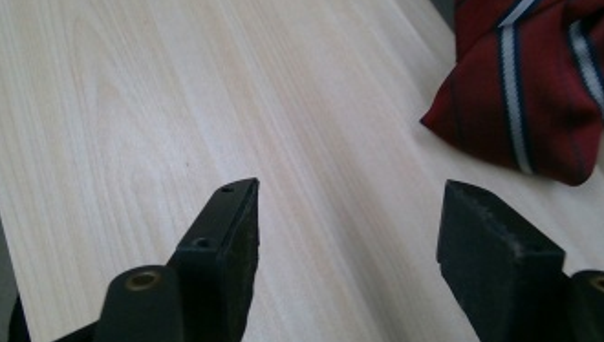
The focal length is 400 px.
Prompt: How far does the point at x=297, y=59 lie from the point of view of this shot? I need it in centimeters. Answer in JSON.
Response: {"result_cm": 18.9}

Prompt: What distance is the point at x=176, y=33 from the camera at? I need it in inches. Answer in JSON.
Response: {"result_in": 8.0}

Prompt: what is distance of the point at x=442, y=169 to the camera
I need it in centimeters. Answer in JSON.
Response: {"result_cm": 16.8}

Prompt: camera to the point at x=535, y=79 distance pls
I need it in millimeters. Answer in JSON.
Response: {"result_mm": 140}

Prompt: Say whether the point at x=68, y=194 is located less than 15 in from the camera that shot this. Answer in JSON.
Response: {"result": true}

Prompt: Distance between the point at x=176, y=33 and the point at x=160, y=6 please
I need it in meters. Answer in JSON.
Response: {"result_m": 0.020}

